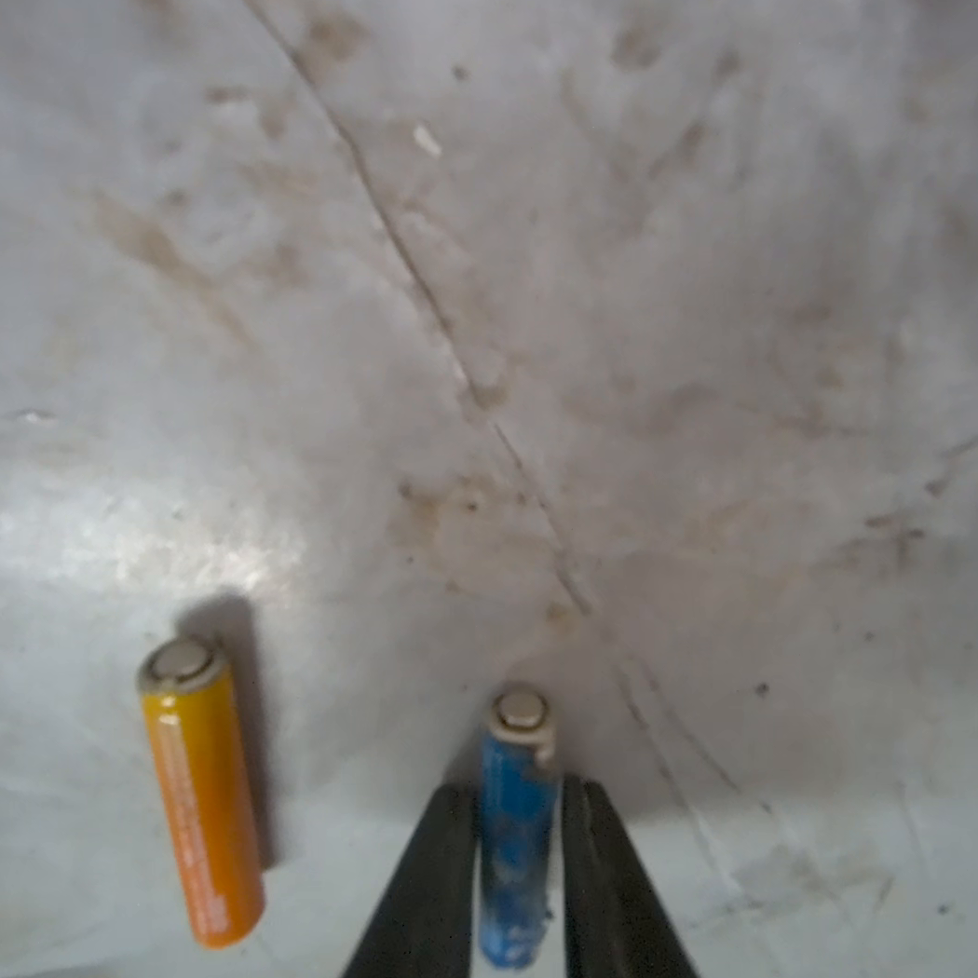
gripper-frame offset to the orange battery near (183,678)? No need to be exact. Don't use digits.
Left by forty-one millimetres / up by thirty-two millimetres / back by six millimetres.
Which ways, and how much each, should the gripper shift so its fingertips land on the scuffed blue cylindrical battery near (519,791)? No need to be exact. Don't use digits.
Left by one millimetre / up by thirteen millimetres / back by six millimetres.
